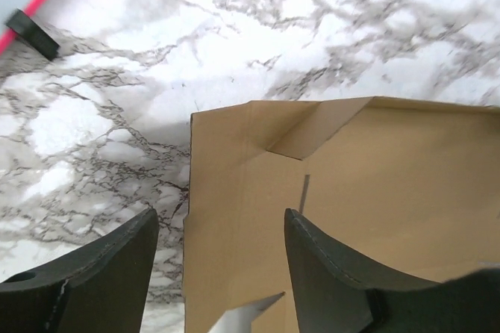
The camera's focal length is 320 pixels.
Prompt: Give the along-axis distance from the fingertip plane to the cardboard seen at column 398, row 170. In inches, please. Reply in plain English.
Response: Roughly 4.7 in ahead of the tips.

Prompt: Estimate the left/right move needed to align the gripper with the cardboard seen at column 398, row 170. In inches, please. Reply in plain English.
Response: Something like 6.5 in right.

